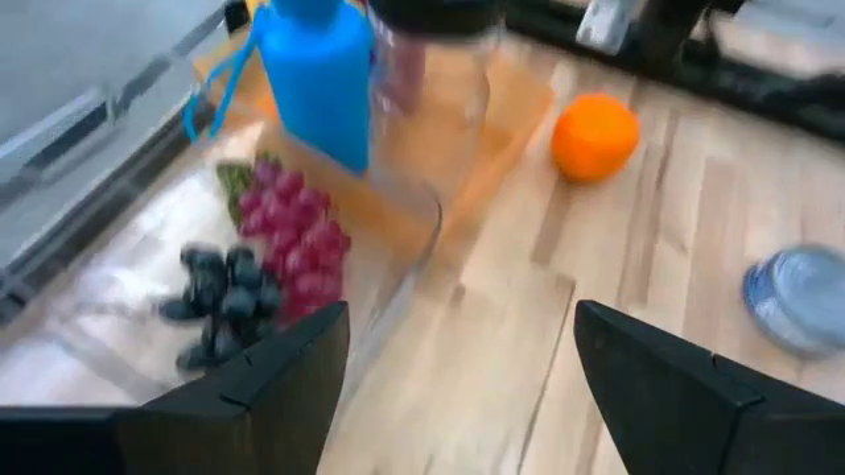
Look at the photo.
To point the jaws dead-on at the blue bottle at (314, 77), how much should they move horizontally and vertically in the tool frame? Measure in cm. 8.1 left, 6.1 up
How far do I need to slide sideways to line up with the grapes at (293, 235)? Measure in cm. 10.0 left
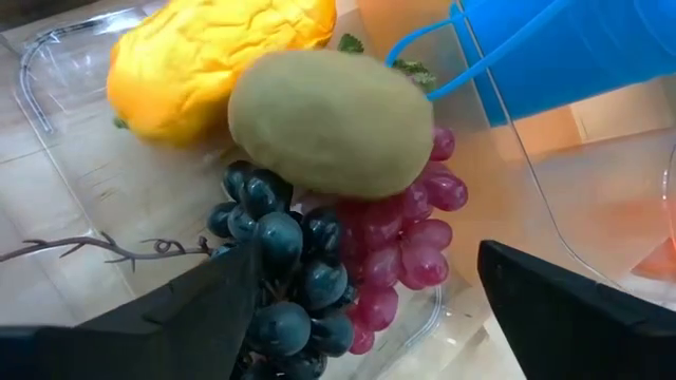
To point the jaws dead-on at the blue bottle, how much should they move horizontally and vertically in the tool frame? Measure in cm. 7.4 right, 6.1 up
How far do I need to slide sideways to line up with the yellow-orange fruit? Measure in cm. 5.8 left
